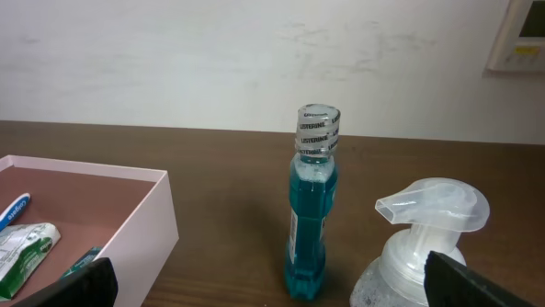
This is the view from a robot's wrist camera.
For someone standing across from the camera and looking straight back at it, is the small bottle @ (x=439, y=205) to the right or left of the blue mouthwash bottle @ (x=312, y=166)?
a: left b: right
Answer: a: left
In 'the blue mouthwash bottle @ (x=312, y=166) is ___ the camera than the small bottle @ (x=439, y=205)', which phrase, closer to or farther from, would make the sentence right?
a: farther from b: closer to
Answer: a: farther from
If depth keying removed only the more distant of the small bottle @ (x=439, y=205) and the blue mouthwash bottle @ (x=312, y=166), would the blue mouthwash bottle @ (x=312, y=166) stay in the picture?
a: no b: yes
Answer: a: no
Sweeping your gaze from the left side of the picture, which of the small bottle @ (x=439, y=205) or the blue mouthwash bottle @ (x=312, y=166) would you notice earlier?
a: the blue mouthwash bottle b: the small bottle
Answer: a: the blue mouthwash bottle
